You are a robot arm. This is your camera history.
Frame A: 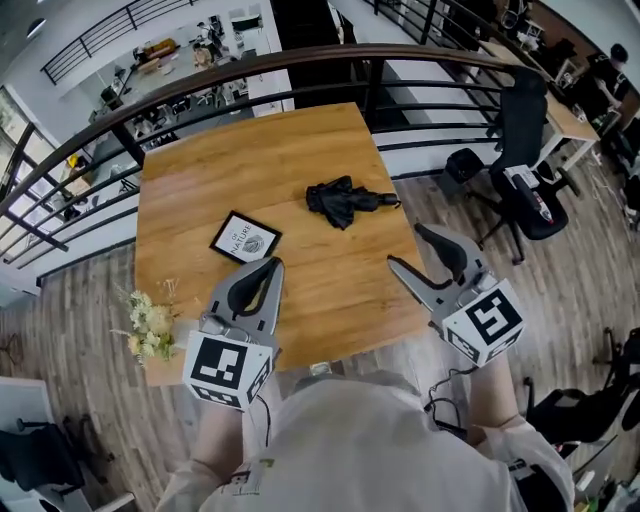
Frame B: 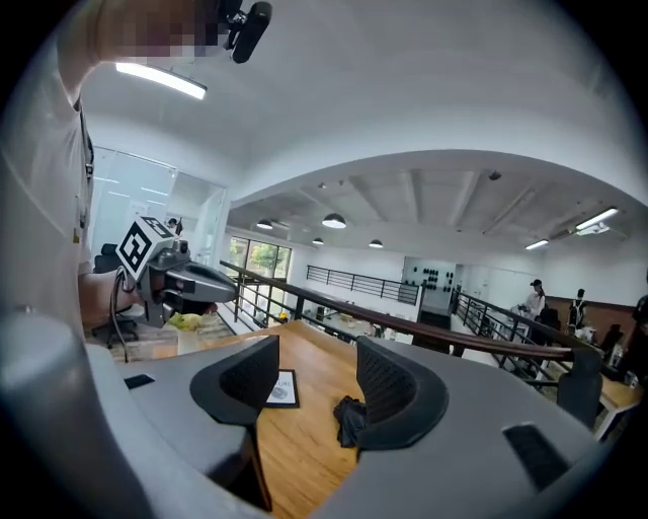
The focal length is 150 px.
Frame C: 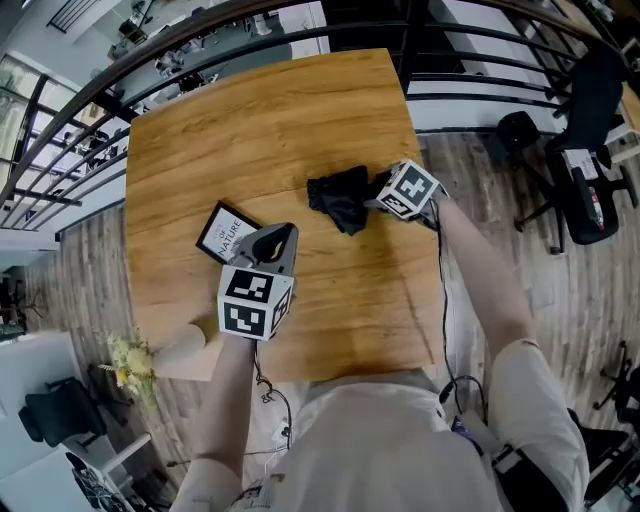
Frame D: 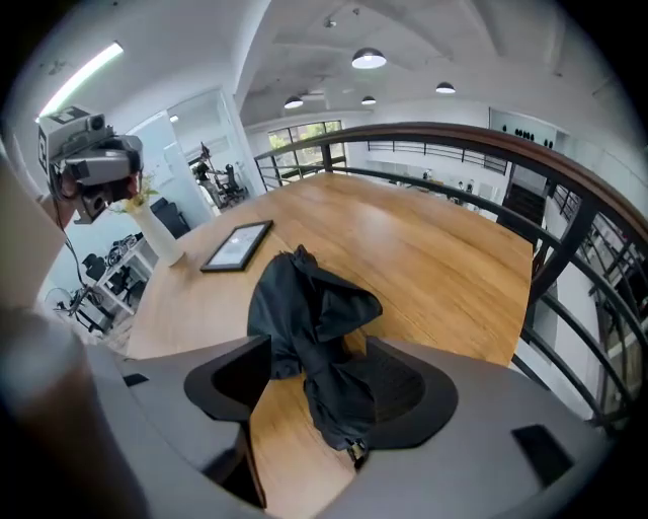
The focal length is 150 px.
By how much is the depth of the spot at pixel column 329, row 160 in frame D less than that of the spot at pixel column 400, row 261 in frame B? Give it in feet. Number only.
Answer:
17
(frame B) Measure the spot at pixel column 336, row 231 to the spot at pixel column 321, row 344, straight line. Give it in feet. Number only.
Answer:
22
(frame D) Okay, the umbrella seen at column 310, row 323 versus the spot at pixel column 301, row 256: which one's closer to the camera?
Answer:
umbrella seen at column 310, row 323
